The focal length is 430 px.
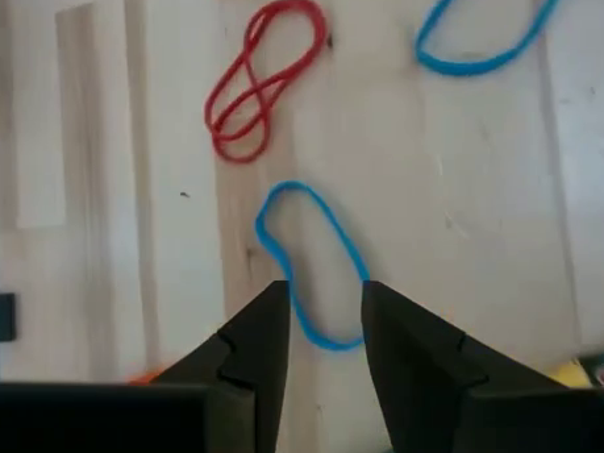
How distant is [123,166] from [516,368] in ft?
0.62

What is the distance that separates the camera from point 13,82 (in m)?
0.23

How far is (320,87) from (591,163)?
0.335 feet

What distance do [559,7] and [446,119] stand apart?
53mm

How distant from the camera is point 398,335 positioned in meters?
0.08

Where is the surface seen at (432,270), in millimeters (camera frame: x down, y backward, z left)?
(17, -163, -49)

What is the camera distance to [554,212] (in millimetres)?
152

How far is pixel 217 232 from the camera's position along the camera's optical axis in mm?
189

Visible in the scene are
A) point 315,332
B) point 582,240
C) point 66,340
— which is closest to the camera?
point 582,240

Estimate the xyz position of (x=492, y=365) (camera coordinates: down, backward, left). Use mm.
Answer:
(21, -64, -28)

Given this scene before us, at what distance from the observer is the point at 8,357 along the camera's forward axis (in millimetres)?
222

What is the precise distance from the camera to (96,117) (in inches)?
8.22

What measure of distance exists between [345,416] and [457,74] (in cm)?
13.9

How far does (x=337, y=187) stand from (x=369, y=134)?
24 mm

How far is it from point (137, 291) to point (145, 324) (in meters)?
0.02

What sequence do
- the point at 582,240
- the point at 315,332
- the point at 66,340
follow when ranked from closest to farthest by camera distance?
the point at 582,240, the point at 315,332, the point at 66,340

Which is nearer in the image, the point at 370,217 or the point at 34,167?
the point at 370,217

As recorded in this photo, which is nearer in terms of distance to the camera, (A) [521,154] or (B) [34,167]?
(A) [521,154]

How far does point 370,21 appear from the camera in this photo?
0.17m

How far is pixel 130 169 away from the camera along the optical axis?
203 mm

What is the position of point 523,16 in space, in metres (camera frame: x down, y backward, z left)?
(-0.075, -0.155, -0.079)

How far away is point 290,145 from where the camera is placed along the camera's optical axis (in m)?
0.18

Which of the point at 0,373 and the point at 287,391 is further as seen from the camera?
the point at 0,373
